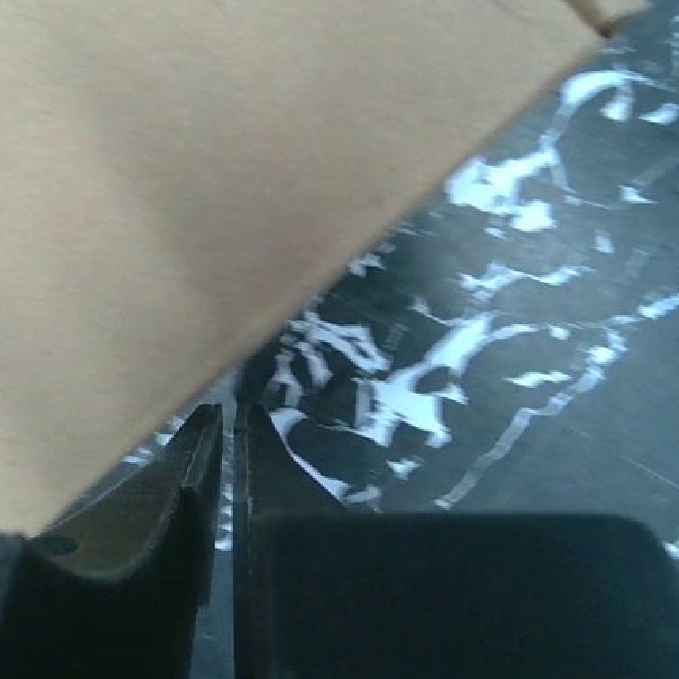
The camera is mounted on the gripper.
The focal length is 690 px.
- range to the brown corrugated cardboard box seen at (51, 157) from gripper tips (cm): 7
